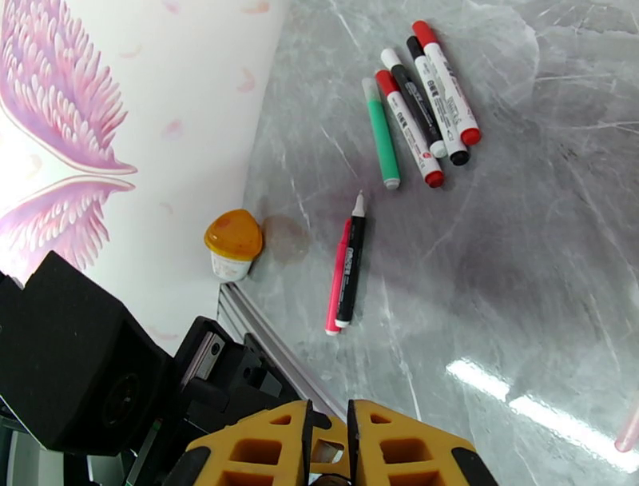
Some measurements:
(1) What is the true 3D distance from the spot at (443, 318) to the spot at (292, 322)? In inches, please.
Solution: 9.9 inches
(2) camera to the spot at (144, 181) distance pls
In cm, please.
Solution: 61.6 centimeters
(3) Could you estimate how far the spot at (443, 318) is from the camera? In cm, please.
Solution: 24.8 centimeters
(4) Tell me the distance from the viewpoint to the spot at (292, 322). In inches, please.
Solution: 17.8 inches
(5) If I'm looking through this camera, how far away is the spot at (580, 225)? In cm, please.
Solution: 16.0 centimeters
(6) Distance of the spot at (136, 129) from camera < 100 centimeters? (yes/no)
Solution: Yes
